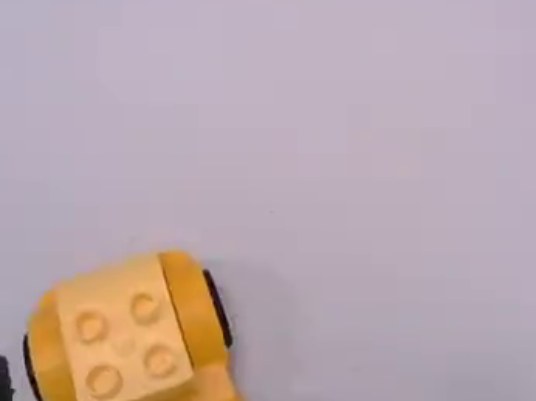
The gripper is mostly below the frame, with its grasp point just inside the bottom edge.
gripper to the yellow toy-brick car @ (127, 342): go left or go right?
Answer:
left
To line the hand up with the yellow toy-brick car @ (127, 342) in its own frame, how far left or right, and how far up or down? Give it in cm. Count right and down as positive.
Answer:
(-5.0, 5.0)
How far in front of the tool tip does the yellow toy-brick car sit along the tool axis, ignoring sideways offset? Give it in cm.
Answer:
6.2
